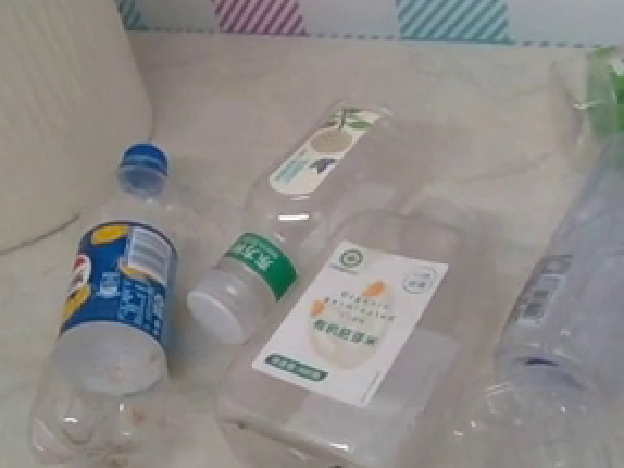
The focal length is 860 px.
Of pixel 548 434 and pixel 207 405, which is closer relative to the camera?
pixel 548 434

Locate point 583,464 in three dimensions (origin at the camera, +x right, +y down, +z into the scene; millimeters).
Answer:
(102, 87, 315)

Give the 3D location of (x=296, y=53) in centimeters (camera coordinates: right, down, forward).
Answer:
(-1.2, -14.2, 68.6)

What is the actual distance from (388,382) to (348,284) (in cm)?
6.2

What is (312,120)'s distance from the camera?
2.004ft

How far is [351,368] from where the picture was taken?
1.215ft

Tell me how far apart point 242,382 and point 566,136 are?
273mm

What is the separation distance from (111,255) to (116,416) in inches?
3.91

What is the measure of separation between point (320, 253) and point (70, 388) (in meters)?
0.137

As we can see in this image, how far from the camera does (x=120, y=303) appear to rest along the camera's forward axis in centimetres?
43.0

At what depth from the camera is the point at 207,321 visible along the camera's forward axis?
448 mm

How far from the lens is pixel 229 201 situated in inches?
22.21

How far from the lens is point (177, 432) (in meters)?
0.433

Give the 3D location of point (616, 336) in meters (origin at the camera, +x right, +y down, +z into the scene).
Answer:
(0.132, 0.045, 0.369)

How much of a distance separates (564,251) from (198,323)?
209 mm

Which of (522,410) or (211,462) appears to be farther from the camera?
(211,462)

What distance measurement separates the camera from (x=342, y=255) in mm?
421

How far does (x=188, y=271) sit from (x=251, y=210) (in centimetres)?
7.3

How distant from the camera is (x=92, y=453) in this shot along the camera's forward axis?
388mm

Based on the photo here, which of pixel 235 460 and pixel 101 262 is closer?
pixel 235 460

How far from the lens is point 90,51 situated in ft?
1.833

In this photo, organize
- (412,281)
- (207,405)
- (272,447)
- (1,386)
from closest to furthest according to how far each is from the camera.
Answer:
(272,447) → (412,281) → (207,405) → (1,386)

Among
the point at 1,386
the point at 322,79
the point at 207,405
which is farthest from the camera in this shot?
the point at 322,79
